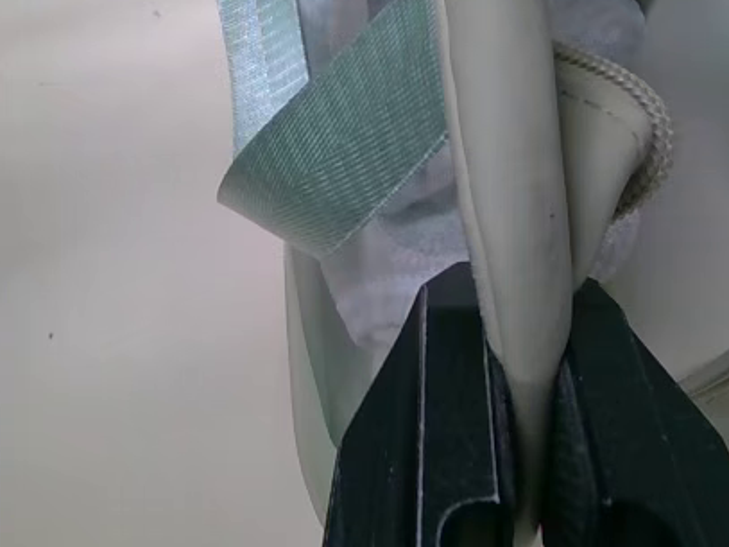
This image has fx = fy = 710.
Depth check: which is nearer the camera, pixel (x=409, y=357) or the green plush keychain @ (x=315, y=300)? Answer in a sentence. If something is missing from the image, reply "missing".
missing
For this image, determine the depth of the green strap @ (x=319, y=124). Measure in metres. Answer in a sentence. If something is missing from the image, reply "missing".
I'd say 0.112 meters.
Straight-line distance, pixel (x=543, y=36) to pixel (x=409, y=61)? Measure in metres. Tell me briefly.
0.027 meters or so.
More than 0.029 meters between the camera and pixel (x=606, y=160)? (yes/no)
yes
